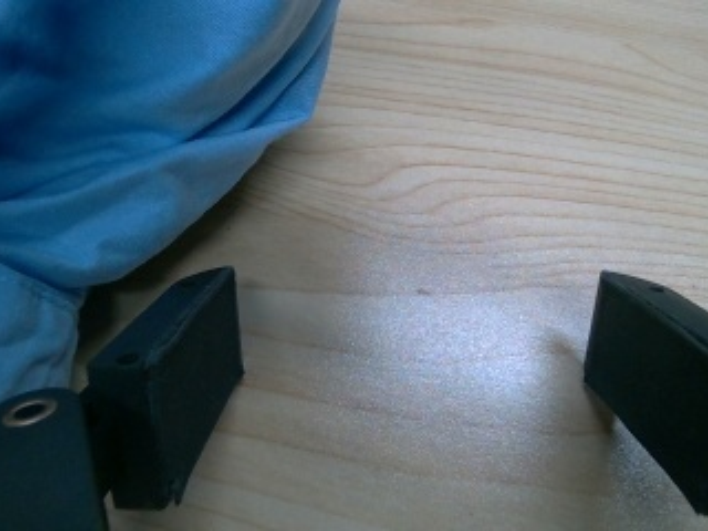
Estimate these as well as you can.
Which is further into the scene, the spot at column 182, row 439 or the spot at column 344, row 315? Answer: The spot at column 344, row 315
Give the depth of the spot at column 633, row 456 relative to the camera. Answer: 9.2 centimetres
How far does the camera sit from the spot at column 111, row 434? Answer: 6.2 centimetres
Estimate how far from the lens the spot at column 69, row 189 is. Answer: 8.5 centimetres
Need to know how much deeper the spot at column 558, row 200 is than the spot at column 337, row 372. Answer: 2.1 centimetres
